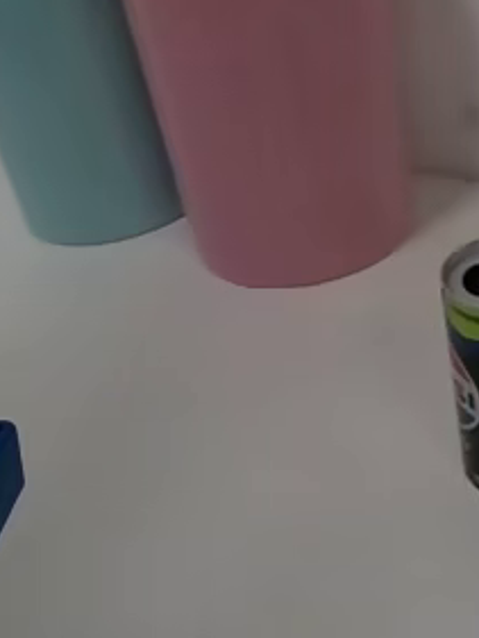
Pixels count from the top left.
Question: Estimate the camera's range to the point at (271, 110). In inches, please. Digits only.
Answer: 18.8

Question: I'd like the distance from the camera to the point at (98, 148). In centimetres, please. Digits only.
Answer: 59.1

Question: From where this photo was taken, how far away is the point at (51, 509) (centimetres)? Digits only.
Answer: 44.2

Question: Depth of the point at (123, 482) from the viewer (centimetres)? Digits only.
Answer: 44.5

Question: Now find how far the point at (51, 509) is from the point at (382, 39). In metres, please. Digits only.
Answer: 0.298

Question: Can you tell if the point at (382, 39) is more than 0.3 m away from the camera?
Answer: Yes.

